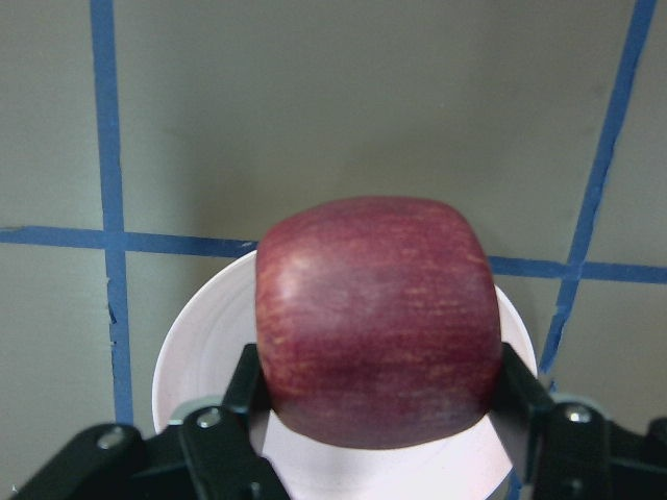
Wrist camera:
[INFO] grip width for the apple: 6.6 cm.
